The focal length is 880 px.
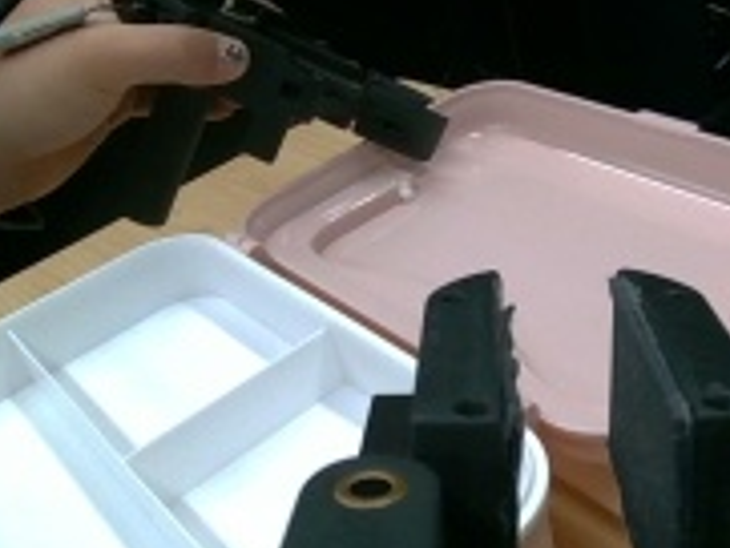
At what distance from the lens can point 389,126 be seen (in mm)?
400

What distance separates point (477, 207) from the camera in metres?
0.393

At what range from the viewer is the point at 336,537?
63 mm

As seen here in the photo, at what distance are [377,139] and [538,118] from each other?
0.080 metres

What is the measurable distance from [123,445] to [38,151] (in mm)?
128

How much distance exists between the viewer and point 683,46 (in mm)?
1642

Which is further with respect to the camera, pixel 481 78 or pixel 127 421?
pixel 481 78

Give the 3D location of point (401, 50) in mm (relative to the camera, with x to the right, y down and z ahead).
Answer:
(68, -393, 1548)

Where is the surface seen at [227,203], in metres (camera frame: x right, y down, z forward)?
(-0.100, -0.053, 0.679)

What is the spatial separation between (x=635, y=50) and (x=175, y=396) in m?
1.604

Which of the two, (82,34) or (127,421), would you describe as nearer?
(127,421)

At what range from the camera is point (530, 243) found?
0.370 meters

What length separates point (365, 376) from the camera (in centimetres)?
29.0

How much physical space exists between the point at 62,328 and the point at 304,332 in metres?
0.098

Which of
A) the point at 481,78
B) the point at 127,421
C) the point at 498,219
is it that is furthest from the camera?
the point at 481,78

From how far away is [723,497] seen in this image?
0.072 meters

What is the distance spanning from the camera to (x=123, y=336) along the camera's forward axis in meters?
0.355

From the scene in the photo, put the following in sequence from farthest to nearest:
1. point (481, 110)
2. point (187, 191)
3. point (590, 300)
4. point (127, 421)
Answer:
point (187, 191)
point (481, 110)
point (590, 300)
point (127, 421)

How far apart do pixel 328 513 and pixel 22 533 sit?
0.249 metres

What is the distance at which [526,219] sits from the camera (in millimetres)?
383

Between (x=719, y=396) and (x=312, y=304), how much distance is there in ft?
0.788

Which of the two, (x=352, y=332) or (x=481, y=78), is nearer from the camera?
(x=352, y=332)

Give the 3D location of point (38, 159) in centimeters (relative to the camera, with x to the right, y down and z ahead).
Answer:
(-12.6, -4.5, 36.5)
